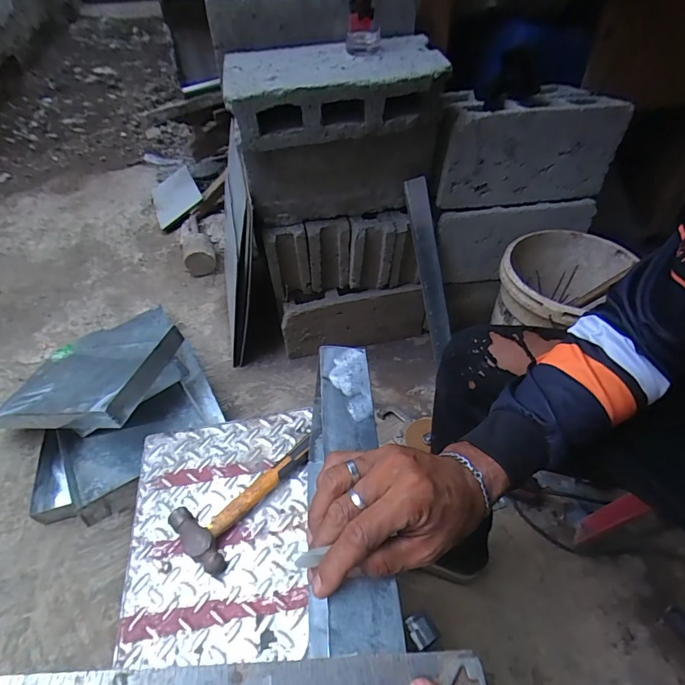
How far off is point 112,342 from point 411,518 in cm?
102.3

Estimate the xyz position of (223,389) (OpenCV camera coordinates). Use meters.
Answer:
(-0.323, 0.127, 1.110)

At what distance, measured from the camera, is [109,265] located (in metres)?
1.522

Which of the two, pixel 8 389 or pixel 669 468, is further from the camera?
pixel 8 389

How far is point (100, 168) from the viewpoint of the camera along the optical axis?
2018mm

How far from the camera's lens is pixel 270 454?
630 millimetres

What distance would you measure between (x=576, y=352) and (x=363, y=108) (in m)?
0.594

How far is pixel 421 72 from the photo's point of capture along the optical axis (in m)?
0.727

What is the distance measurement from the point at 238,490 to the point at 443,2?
1.012m

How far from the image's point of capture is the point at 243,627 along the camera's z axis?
0.478 m

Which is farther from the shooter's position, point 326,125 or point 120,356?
point 120,356

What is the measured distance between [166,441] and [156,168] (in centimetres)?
171.7

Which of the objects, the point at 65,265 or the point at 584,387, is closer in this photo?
the point at 584,387

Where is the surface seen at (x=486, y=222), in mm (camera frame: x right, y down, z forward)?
(346, -288, 979)

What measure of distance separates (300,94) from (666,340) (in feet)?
2.133

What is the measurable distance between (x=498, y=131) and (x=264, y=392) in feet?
2.695

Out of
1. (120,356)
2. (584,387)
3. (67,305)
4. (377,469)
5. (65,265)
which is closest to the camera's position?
(377,469)

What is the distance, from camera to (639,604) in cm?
74.4

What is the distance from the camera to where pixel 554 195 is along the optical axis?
0.979 metres

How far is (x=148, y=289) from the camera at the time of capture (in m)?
1.426

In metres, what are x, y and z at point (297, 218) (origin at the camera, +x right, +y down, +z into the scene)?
(-0.103, -0.286, 0.945)

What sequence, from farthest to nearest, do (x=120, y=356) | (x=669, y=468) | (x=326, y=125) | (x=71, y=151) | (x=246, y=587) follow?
1. (x=71, y=151)
2. (x=120, y=356)
3. (x=326, y=125)
4. (x=246, y=587)
5. (x=669, y=468)

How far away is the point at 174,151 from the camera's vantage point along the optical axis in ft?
6.856
